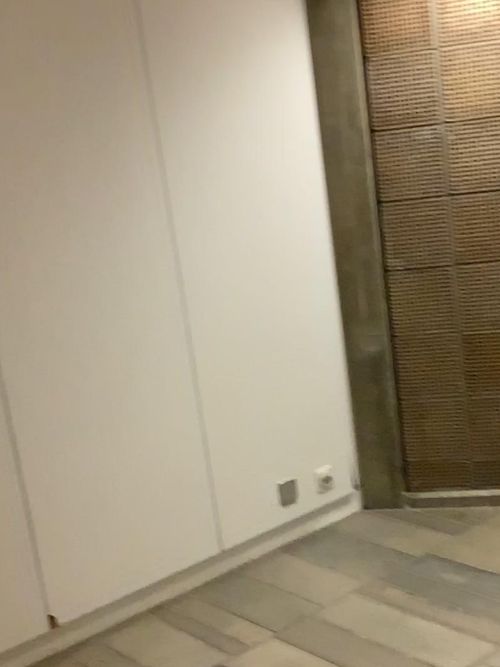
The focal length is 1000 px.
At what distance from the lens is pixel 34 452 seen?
303 cm

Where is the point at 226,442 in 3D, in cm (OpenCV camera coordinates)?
(-8, 38, 349)

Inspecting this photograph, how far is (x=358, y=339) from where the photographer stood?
3.78 metres

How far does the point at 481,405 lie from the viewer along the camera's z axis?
373cm

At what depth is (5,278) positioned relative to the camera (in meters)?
2.96

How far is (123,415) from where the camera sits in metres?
3.22

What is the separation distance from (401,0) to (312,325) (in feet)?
3.86

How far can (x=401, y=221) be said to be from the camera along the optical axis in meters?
3.67

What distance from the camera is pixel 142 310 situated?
10.6 ft

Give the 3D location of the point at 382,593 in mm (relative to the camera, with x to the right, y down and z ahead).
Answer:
(431, 849, 3217)

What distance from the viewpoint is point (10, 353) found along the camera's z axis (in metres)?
2.98

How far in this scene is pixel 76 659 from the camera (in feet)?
10.0

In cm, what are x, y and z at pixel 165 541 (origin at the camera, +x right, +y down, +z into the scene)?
(-28, 70, 336)

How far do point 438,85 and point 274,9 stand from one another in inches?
24.7

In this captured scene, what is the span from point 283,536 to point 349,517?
12.7 inches
